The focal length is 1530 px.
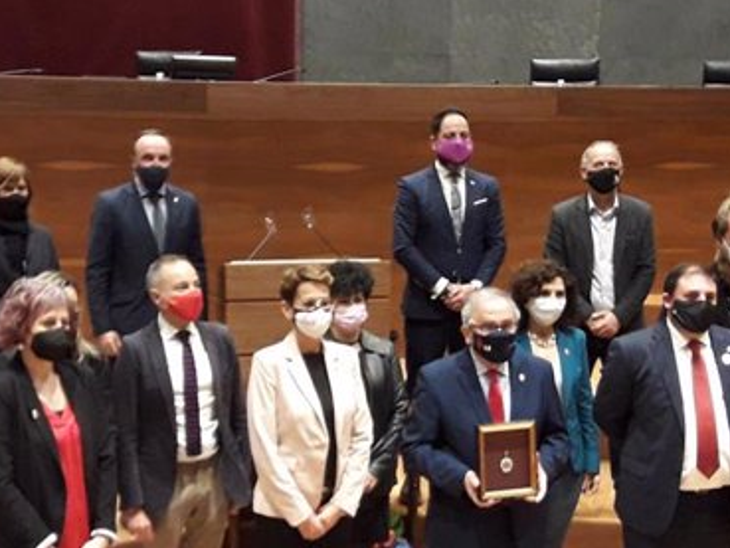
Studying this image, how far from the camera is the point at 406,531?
5505 millimetres

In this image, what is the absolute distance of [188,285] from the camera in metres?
4.20

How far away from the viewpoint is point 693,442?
14.4 feet

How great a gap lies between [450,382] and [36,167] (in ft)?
10.1

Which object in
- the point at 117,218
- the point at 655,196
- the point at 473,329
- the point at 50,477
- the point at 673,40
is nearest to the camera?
the point at 50,477

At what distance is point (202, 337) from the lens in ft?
14.1

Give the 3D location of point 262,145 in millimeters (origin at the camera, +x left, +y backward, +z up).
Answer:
(471, -7006, 586)

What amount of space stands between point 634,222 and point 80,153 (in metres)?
2.57

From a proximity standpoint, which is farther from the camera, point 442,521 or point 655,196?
point 655,196

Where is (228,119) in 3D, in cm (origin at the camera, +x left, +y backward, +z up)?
(62, -695, 70)

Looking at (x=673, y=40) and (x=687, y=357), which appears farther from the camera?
(x=673, y=40)

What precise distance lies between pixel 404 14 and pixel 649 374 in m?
5.66

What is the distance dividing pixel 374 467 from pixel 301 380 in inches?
13.7

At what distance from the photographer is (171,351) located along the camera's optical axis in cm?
426

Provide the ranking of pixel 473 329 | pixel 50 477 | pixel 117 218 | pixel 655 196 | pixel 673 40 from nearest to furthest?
1. pixel 50 477
2. pixel 473 329
3. pixel 117 218
4. pixel 655 196
5. pixel 673 40

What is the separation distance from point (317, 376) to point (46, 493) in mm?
902

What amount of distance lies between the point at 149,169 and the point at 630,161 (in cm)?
310

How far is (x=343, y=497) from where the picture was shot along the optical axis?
4060mm

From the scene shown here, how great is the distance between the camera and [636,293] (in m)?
5.46

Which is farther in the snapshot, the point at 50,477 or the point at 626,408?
the point at 626,408

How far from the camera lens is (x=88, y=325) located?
6.64 m

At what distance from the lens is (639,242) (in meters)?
5.47

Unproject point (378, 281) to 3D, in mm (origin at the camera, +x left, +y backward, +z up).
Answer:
(-51, -5742, -30)
